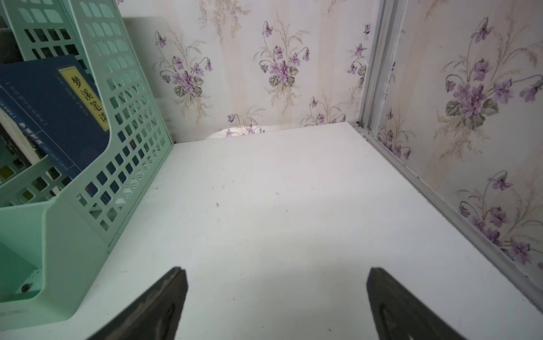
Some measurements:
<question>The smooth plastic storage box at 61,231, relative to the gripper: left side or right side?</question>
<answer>left</answer>
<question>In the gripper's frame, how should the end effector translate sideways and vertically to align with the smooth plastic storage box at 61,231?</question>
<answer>left by 203 millimeters and down by 44 millimeters</answer>
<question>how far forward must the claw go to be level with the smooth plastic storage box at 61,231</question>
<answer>74 millimeters</answer>
